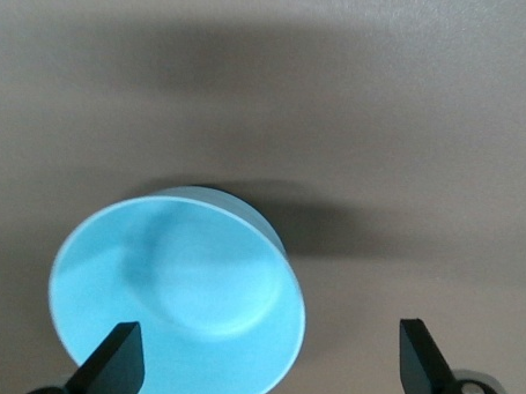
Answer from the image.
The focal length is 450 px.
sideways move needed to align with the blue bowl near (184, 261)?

55 millimetres left

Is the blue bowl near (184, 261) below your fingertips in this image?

no

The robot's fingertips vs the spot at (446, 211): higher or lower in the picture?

lower

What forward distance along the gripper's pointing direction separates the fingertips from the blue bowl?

90 millimetres

